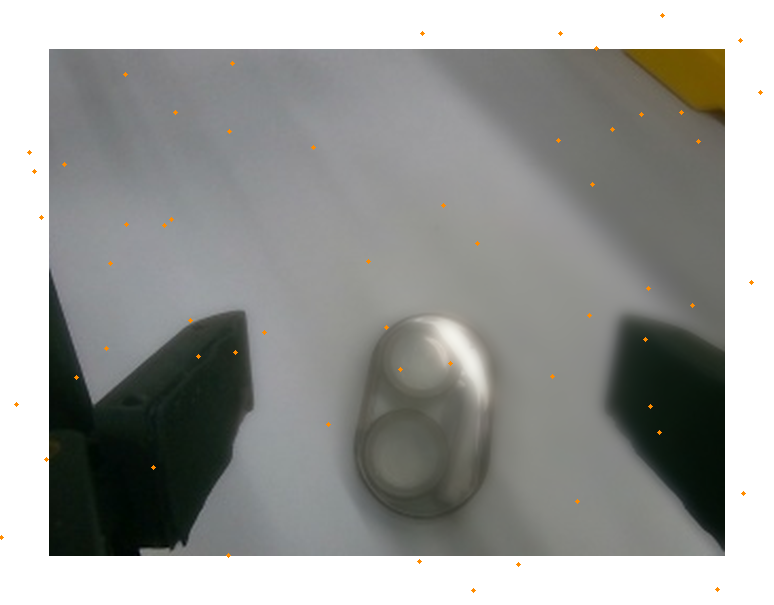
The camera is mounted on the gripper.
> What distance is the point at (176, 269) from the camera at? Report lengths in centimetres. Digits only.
18.1
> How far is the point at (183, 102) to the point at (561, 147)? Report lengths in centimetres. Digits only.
17.8
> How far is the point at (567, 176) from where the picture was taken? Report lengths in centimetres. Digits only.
20.0
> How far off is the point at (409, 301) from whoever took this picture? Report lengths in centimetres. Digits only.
17.5
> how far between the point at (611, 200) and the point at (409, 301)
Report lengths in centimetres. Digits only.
9.9
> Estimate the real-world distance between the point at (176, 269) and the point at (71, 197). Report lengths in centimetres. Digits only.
6.3
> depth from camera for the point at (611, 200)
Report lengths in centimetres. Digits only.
19.5
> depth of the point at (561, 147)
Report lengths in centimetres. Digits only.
20.7
